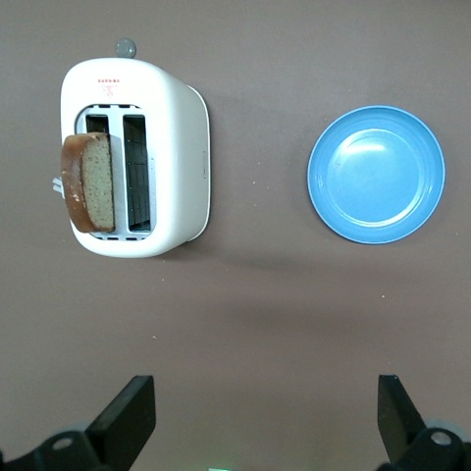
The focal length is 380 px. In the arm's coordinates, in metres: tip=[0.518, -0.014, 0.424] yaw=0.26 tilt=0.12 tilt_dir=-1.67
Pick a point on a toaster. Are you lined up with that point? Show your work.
Toaster: at (152, 115)
Where the gripper would land: (296, 224)
Gap right in the image ≈ -0.149 m
Gap up in the image ≈ 0.146 m
Image right, in the arm's axes = (cos(yaw), sin(yaw)) = (cos(0.26), sin(0.26)) = (0.966, 0.257)
Image up, in the arm's axes = (-sin(yaw), cos(yaw)) = (-0.257, 0.966)
Move = gap right · image right + gap up · image up = -0.149 · (0.966, 0.257) + 0.146 · (-0.257, 0.966) = (-0.181, 0.103) m
New position = tip + move = (0.518, -0.014) + (-0.181, 0.103) = (0.337, 0.089) m
Length of the move = √((-0.181)² + 0.103²) = 0.208 m
Lined up (within 0.02 m)? 0.208 ≥ 0.02, so no
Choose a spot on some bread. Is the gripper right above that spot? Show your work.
Bread: at (86, 156)
Where the gripper would land: (296, 224)
Gap right in the image ≈ -0.200 m
Gap up in the image ≈ 0.103 m
Image right, in the arm's axes = (cos(yaw), sin(yaw)) = (cos(0.26), sin(0.26)) = (0.966, 0.257)
Image up, in the arm's axes = (-sin(yaw), cos(yaw)) = (-0.257, 0.966)
Move = gap right · image right + gap up · image up = -0.200 · (0.966, 0.257) + 0.103 · (-0.257, 0.966) = (-0.220, 0.048) m
New position = tip + move = (0.518, -0.014) + (-0.220, 0.048) = (0.298, 0.034) m
Length of the move = √((-0.220)² + 0.048²) = 0.225 m
Lined up (within 0.02 m)? 0.225 ≥ 0.02, so no
